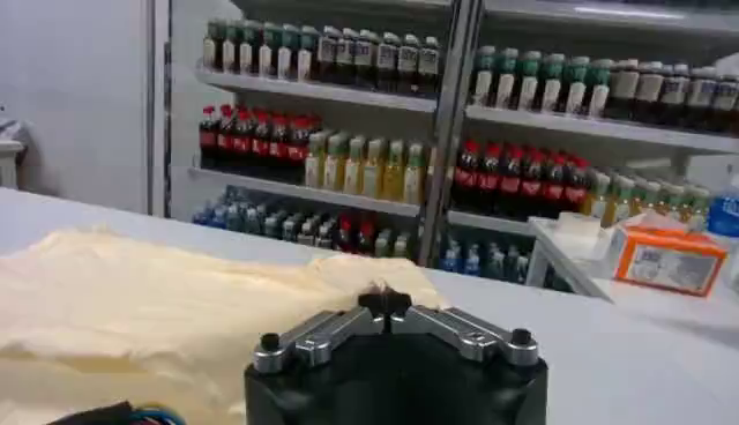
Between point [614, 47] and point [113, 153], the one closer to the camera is point [614, 47].
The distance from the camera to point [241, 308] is 0.41 meters.
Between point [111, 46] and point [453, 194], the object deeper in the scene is point [111, 46].
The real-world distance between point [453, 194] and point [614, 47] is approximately 0.79 meters.
